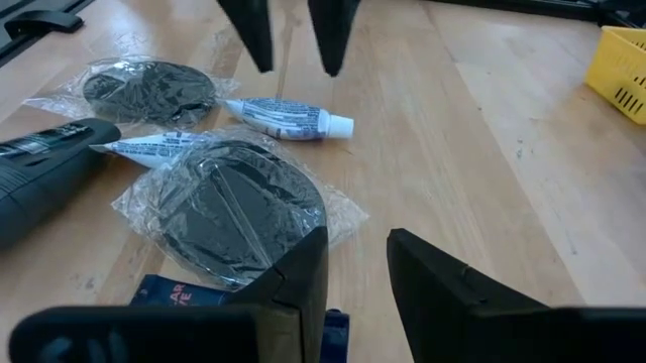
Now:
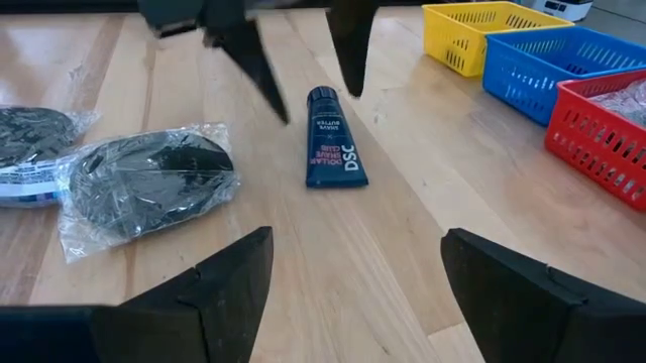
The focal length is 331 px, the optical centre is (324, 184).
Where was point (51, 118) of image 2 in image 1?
[198, 80]
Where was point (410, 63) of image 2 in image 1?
[565, 91]
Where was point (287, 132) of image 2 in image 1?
[420, 145]
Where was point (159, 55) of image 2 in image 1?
[295, 29]
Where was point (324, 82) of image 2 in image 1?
[462, 95]
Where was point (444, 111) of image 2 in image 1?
[604, 162]
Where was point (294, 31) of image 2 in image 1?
[432, 26]
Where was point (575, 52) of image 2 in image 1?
out of view
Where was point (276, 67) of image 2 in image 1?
[412, 66]
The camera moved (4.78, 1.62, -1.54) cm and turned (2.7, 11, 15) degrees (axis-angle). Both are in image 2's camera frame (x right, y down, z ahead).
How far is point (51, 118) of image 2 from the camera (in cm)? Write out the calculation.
Match in image 1: (198, 80)
Lens distortion: small
Corrected for the turn = (198, 80) rotated by (-2.7, -11, -15) degrees = (97, 135)
Shift in x = 97 - 51 = 46 px
Pixels from centre = 97 - 324 = -227 px
Depth = (focal length * move right - pixels from centre * move ahead) / shift = (331 * 4.78 - (-227) * (-1.54)) / 46 = (1582.18 - 349.58) / 46 = 1232.6 / 46 = 26.8 cm
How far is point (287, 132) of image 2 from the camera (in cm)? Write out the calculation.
Match in image 1: (420, 145)
Lens distortion: small
Corrected for the turn = (420, 145) rotated by (-2.7, -11, -15) degrees = (344, 147)
Shift in x = 344 - 287 = 57 px
Pixels from centre = 344 - 324 = 20 px
Depth = (focal length * move right - pixels from centre * move ahead) / shift = (331 * 4.78 - 20 * (-1.54)) / 57 = (1582.18 - (-30.8)) / 57 = 1612.98 / 57 = 28.3 cm
